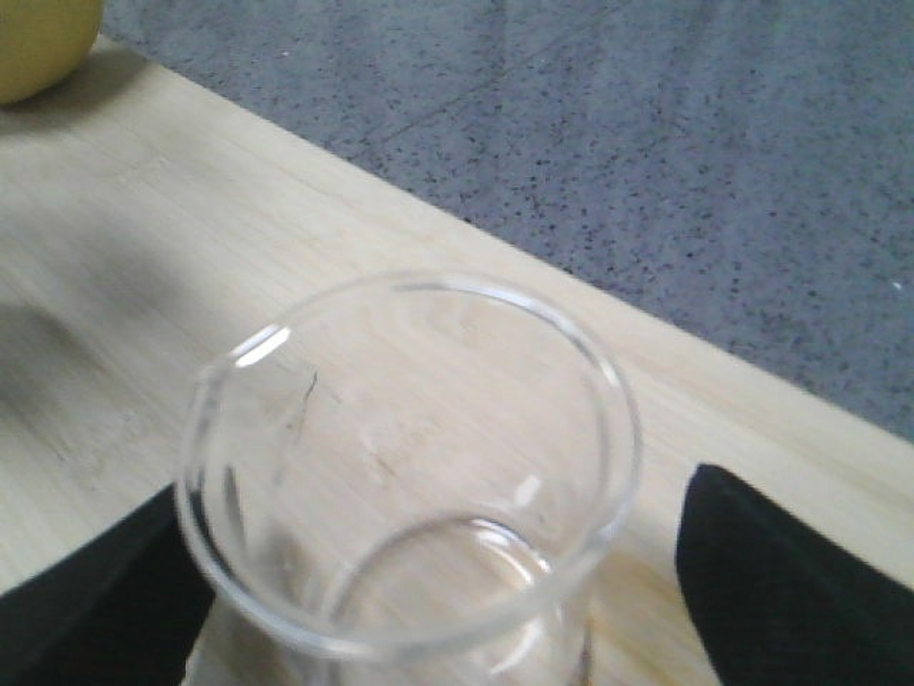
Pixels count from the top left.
What tool-frame translation puts the tip on the lemon? Tell me briefly.
Estimate: 14.4 cm to the left, 8.0 cm up and 17.0 cm forward.
